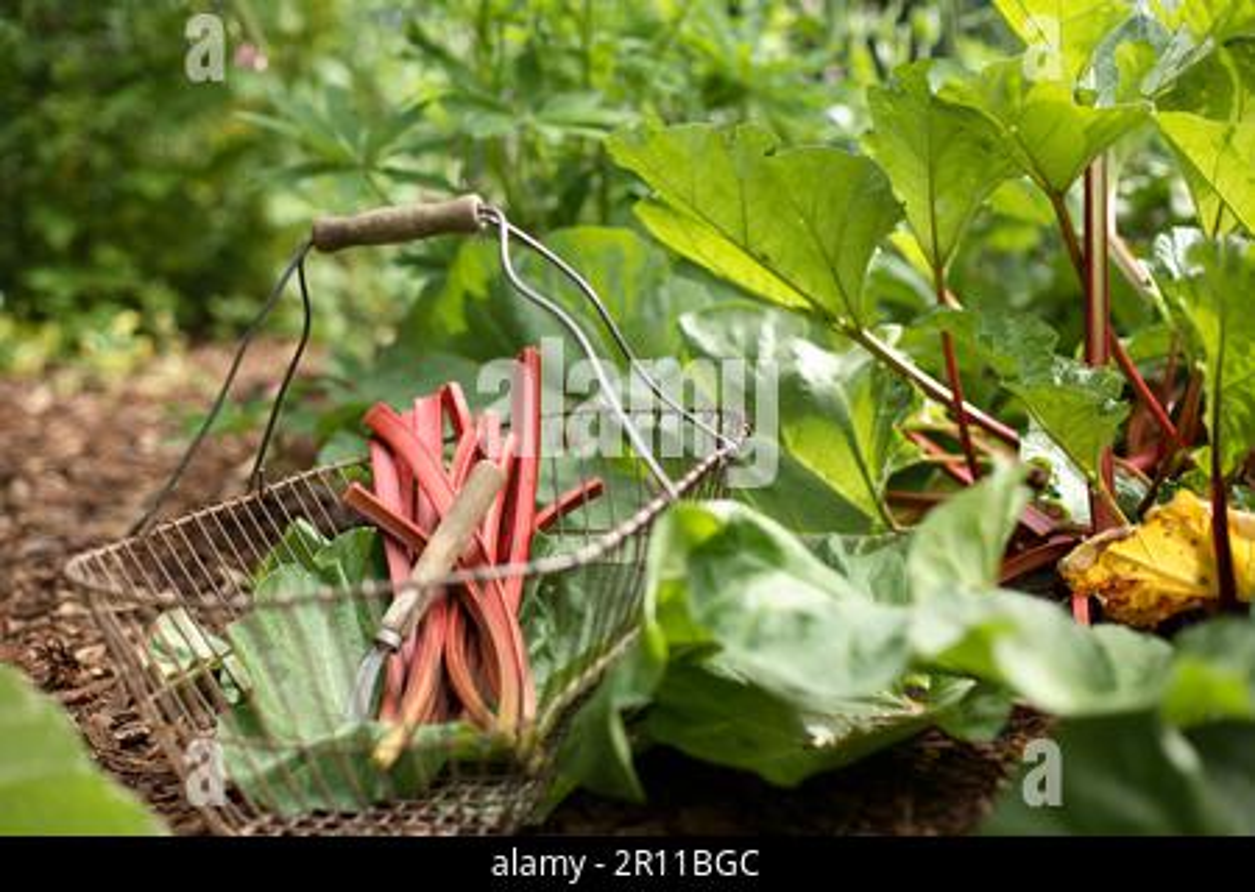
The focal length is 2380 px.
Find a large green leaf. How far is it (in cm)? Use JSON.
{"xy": [773, 650], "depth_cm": 126.0}
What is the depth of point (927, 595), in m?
1.265
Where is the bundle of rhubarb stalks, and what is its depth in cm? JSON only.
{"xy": [481, 609], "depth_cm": 144.9}
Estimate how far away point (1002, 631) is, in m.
1.211
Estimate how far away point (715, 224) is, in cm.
160.0
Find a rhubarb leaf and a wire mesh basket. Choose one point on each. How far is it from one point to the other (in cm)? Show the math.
Rhubarb leaf: at (765, 213), depth ~ 158.6 cm
Wire mesh basket: at (297, 684), depth ~ 146.3 cm
Offset in the image plane ~ 42.1 cm
Depth offset = 158.6 - 146.3 = 12.3 cm
Total distance = sqrt(offset in the image plane**2 + depth offset**2) = sqrt(42.1**2 + 12.3**2) = 43.9 cm
